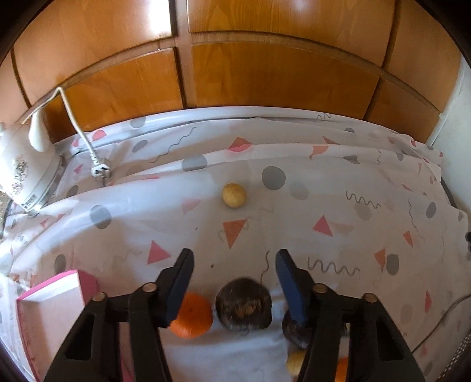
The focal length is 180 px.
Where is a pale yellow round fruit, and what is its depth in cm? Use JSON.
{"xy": [234, 195], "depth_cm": 19.3}
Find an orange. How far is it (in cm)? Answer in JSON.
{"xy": [196, 316], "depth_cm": 11.3}
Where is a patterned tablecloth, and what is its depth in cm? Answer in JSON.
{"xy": [338, 182], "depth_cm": 22.4}
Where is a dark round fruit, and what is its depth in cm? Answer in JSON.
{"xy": [243, 304], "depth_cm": 12.5}
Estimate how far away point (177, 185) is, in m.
0.199
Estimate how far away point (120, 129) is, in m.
0.257
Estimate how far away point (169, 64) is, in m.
0.206
